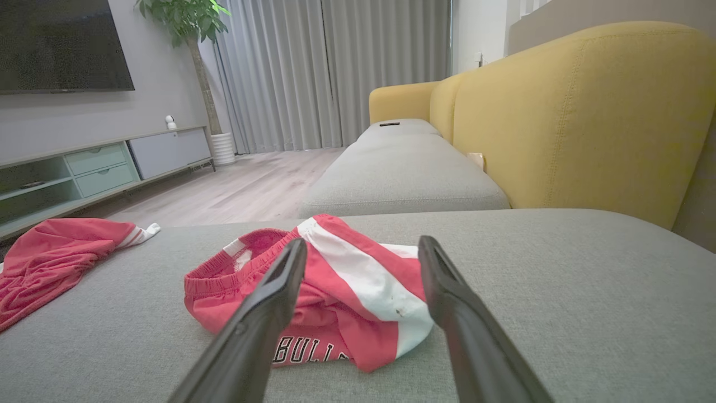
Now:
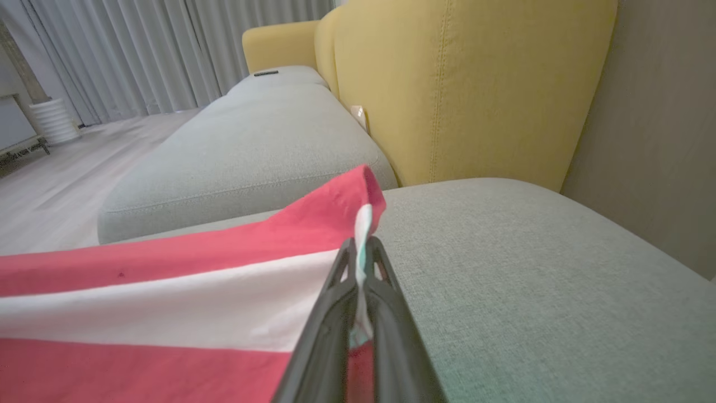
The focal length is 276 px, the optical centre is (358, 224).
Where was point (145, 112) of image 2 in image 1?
[282, 148]
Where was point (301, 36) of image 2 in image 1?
[418, 94]
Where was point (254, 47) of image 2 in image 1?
[378, 103]
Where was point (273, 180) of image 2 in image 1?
[418, 197]
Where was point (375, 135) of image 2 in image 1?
[492, 175]
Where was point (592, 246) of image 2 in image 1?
[668, 246]
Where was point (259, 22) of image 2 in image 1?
[383, 83]
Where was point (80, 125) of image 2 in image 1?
[235, 153]
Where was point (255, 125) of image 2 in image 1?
[398, 161]
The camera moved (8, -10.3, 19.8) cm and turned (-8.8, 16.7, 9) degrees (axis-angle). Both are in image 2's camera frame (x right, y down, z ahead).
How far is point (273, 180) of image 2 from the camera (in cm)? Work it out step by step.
Same point in image 1: (418, 197)
Lens distortion: small
Corrected for the turn = (418, 197) rotated by (8.8, -16.7, -9) degrees = (329, 151)
Parallax in x = 329 − 273 = 56 px
Pixels from centre = 329 − 358 = -29 px
Depth = (focal length × move right − pixels from centre × move ahead) ÷ parallax = (276 × 8 − (-29) × 19.8) ÷ 56 = (2208 − (-574.2)) ÷ 56 = 2782.2 ÷ 56 = 49.7 cm
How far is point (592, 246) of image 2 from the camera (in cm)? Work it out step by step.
Same point in image 1: (668, 246)
Lens distortion: too large to triangulate
Depth ≈ 23.1 cm
